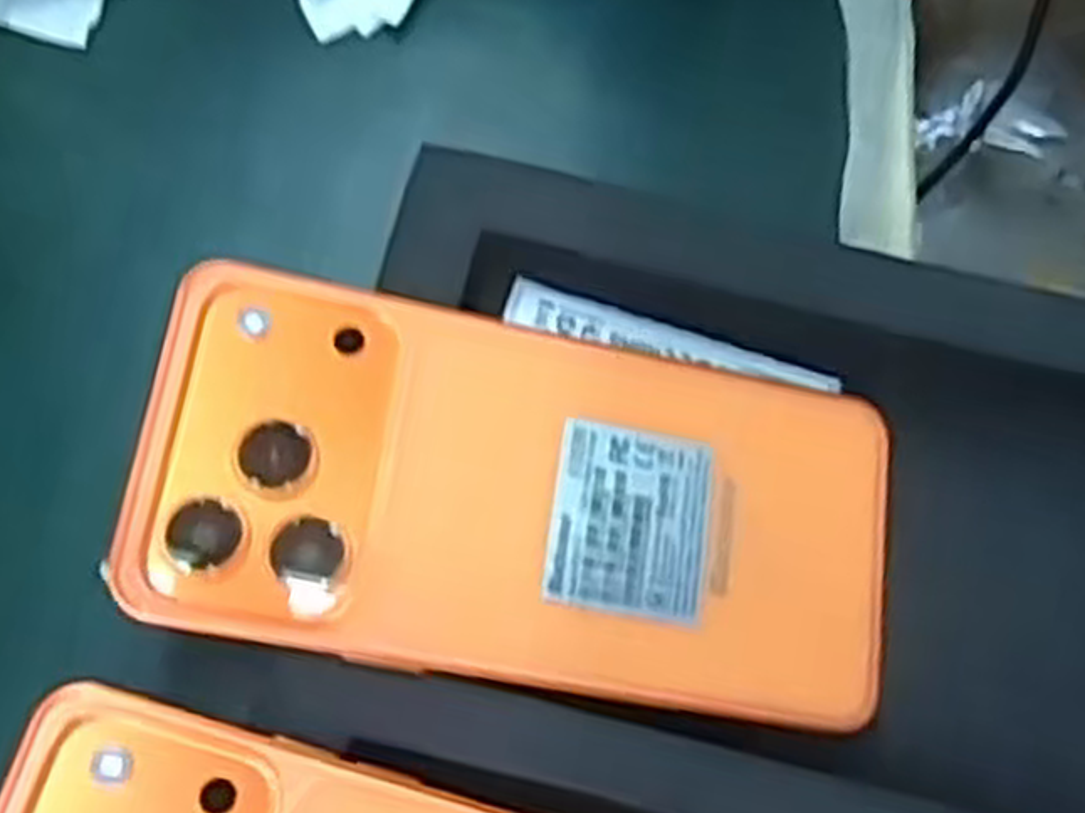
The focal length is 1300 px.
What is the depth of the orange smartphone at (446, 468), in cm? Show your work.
Opposite edges: (137, 438), (884, 587)
Actual size across the line of sight ≈ 16.3 cm
Apparent size = √((884 − 137)² + (587 − 438)²) = 762 px
Distance = focal length × actual size / apparent size = 1300 × 16.3 / 762 = 27.8 cm
